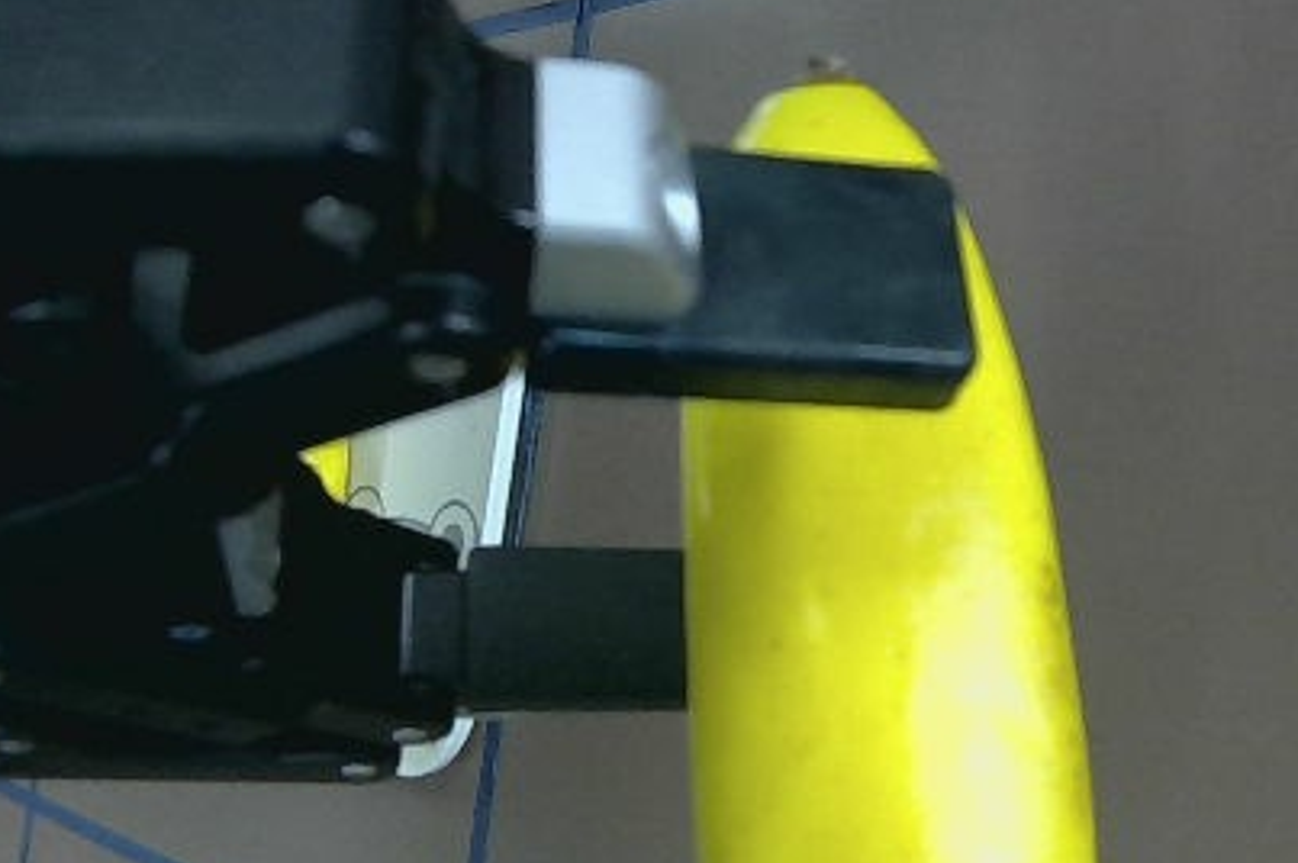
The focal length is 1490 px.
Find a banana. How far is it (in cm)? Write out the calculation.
Location: (887, 713)
Endpoints: (695, 740), (1080, 707)
Apparent size = sqrt((1080 - 695)^2 + (740 - 707)^2) = 386 px
Physical size: about 3.7 cm
Distance = focal length * physical size / apparent size = 1490 * 3.7 / 386 = 14.3 cm
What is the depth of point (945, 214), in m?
0.133
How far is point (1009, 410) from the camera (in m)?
0.146
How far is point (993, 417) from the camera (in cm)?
14.4
